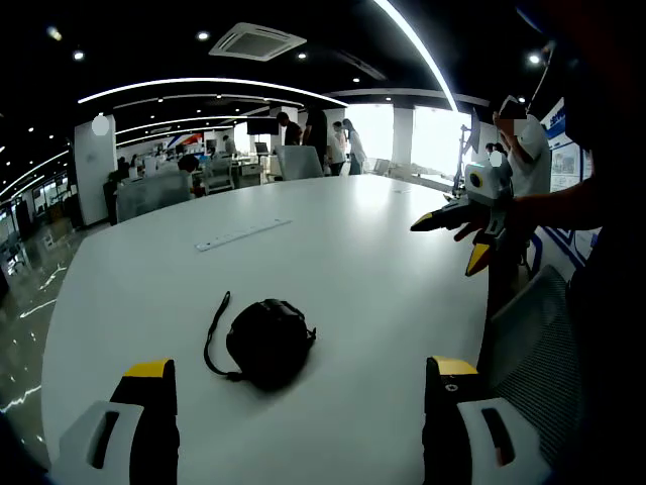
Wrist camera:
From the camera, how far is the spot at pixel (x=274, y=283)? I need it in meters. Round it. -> 0.37 m.
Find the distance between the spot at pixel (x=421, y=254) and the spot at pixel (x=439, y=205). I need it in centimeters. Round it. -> 72 cm.
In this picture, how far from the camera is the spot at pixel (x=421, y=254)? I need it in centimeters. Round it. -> 49 cm.
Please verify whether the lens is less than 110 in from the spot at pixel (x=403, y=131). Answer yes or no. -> No.
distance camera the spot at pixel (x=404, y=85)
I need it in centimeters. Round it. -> 334 cm.
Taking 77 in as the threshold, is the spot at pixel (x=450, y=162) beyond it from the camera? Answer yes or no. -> Yes.
